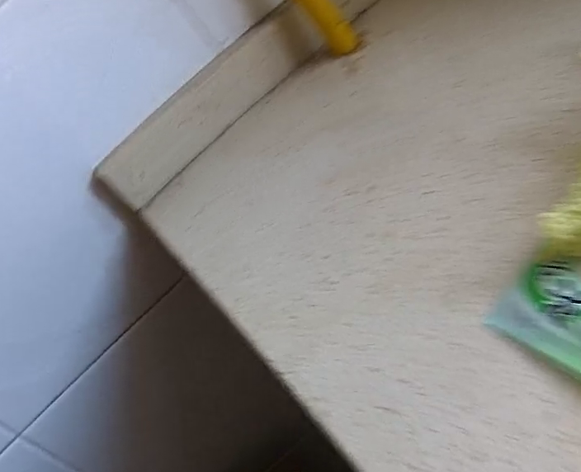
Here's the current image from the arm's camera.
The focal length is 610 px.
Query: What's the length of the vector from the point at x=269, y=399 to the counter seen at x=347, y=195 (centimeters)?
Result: 31.1 centimeters
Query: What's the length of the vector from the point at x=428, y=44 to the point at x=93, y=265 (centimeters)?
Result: 28.3 centimeters
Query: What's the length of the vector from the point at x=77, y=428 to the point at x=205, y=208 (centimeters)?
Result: 24.0 centimeters
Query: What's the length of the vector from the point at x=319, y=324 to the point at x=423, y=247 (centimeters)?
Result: 5.8 centimeters
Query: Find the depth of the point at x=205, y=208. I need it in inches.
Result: 15.3 inches
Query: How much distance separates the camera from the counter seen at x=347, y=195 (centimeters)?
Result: 32.5 centimeters
